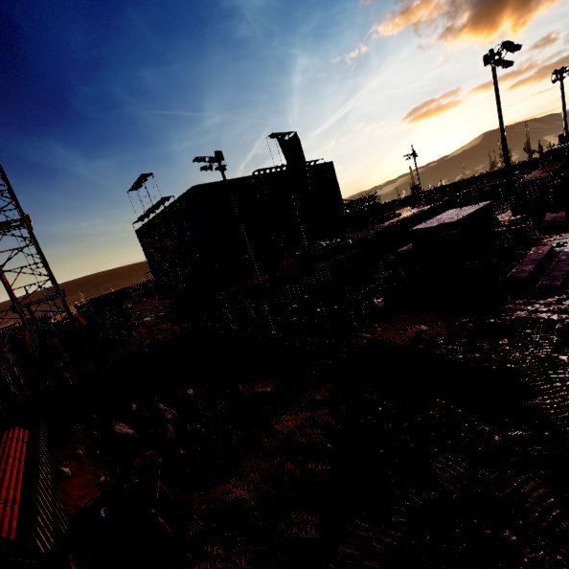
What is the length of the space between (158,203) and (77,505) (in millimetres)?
35148

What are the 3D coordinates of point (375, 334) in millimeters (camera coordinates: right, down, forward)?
(3314, 1845, 11116)

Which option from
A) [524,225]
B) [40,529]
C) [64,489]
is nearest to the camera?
[40,529]

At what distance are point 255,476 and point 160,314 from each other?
26805mm

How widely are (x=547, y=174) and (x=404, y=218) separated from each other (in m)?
36.3

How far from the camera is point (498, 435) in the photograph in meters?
5.64

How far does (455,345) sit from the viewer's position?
8978mm

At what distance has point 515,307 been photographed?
32.7 feet

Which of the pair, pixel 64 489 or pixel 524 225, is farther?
pixel 524 225

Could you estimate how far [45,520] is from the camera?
813 centimetres

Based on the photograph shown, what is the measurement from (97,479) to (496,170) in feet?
255

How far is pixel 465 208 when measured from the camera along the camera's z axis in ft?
45.7

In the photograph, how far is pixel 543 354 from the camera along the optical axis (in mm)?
7349

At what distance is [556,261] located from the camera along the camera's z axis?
38.6 feet

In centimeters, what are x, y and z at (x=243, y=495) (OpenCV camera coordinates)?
(-80, 412, 586)

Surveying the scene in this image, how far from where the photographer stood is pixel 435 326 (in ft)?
33.8

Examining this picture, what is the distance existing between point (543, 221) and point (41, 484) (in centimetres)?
2808

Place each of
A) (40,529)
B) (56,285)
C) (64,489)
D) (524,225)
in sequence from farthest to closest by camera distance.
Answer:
(56,285) > (524,225) > (64,489) > (40,529)

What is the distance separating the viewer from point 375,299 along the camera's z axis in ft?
120

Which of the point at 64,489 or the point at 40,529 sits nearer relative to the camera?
the point at 40,529

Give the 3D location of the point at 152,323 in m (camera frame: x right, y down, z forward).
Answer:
(-11.74, 3.48, 27.14)

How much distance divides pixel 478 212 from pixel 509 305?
435 cm
